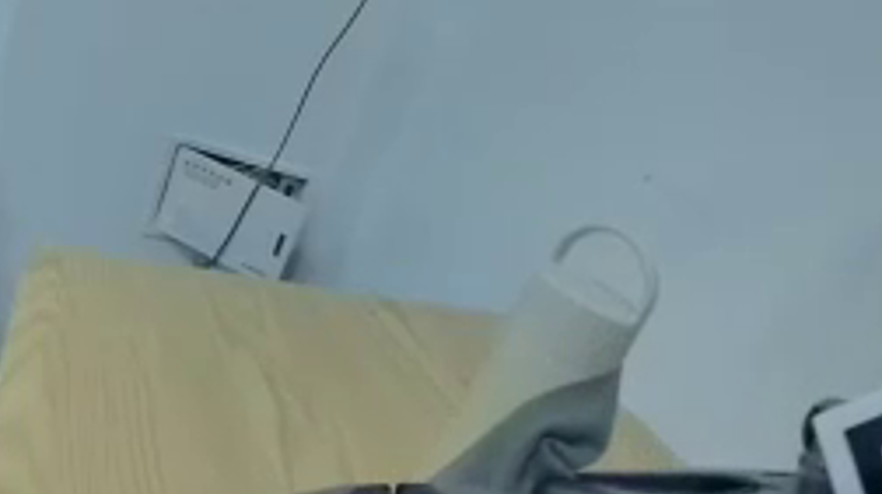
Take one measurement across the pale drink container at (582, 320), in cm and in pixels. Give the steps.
Actual size ≈ 6.5 cm
Edges: (497, 340), (617, 405)
Apparent size = √((617 - 497)² + (405 - 340)²) = 136 px
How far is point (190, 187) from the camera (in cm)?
101.7
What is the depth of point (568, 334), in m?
0.23
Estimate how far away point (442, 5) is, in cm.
103.9
